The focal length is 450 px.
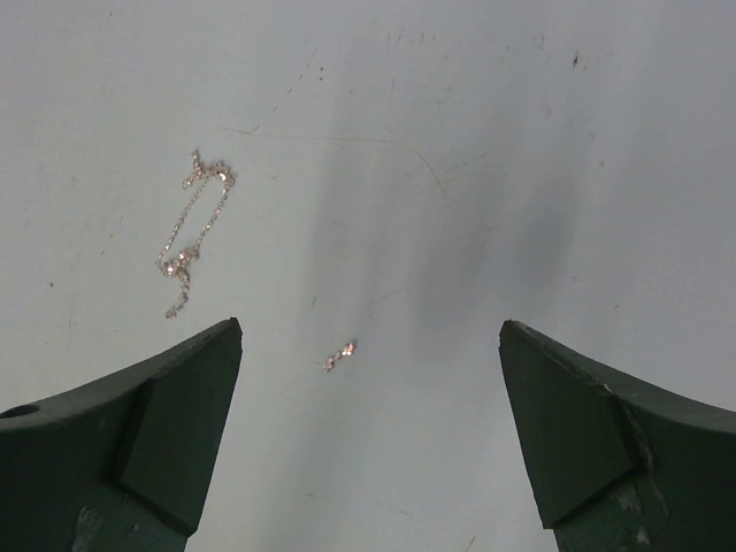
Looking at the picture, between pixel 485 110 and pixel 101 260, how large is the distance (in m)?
0.301

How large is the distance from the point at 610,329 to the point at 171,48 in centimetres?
35.4

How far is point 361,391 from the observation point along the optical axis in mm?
287

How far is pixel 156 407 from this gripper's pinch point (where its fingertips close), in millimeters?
73

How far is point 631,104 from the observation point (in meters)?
0.247

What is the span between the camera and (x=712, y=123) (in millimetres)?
237

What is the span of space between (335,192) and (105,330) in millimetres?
212

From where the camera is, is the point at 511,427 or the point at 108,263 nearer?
the point at 511,427

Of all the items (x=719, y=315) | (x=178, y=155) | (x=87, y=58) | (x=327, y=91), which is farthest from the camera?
(x=87, y=58)

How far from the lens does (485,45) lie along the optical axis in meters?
0.269

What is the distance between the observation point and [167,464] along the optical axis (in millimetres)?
97

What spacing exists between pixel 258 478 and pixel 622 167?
0.301 meters

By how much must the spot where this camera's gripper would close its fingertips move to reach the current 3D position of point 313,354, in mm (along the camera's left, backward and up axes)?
(38, -147, -33)

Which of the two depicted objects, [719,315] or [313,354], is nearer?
[719,315]

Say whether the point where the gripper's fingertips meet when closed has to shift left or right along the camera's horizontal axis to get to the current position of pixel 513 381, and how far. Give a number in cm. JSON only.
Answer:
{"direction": "right", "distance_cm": 4.4}

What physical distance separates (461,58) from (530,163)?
78 millimetres

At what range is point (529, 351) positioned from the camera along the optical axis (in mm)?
121

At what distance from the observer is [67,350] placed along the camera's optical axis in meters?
0.354

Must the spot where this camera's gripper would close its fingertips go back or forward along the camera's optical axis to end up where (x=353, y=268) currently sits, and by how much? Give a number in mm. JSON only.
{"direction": "forward", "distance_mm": 140}

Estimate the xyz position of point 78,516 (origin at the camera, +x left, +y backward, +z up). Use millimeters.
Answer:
(46, -69, -37)

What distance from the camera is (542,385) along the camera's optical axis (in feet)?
0.370

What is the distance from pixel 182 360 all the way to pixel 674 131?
0.268 meters

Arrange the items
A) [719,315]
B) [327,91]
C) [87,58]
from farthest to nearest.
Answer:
[87,58]
[327,91]
[719,315]

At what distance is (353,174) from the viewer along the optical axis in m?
0.290

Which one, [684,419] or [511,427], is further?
[511,427]

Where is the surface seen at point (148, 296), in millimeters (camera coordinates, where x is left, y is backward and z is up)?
(167, -333, -13)

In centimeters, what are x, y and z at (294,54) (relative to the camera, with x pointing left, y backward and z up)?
(5.3, -30.2, 15.2)
